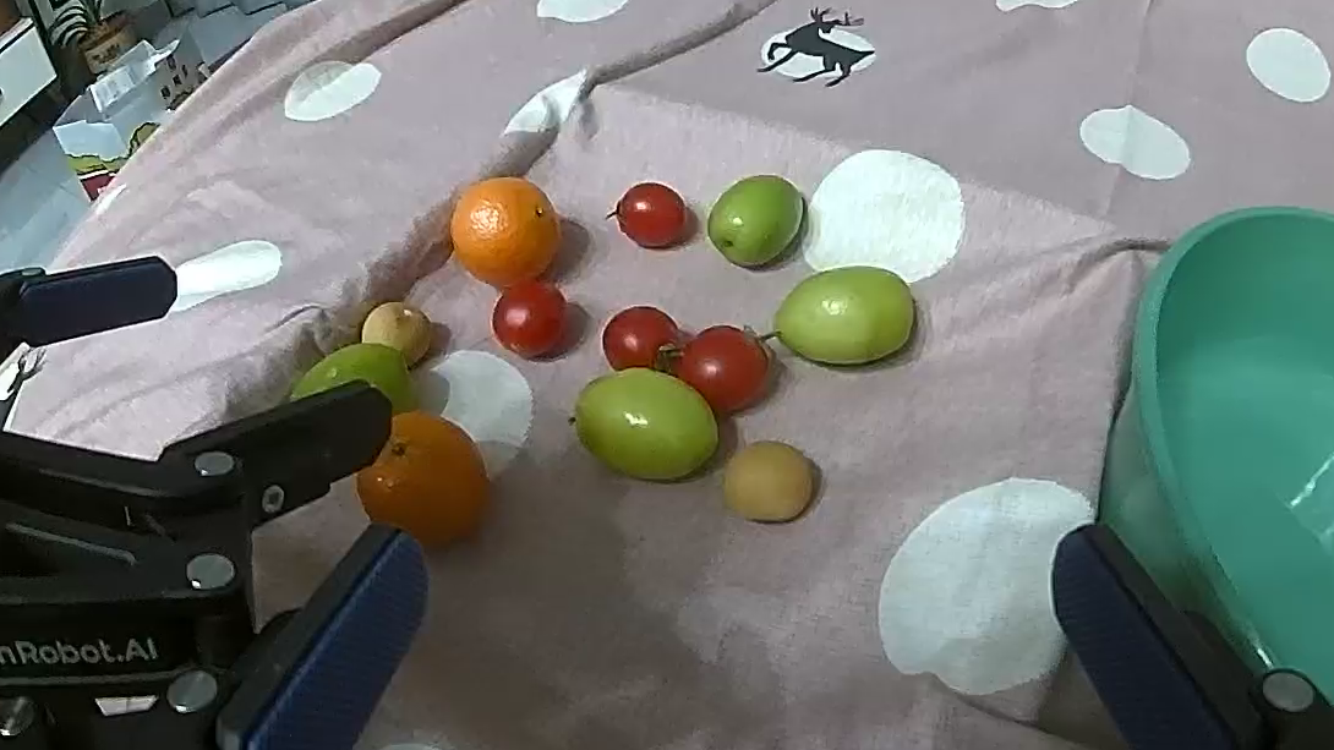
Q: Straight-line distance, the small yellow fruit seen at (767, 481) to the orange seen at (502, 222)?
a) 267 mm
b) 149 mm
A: b) 149 mm
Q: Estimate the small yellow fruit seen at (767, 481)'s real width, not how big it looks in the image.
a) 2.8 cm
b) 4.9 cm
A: a) 2.8 cm
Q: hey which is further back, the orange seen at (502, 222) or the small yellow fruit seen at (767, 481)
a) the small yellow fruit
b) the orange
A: b) the orange
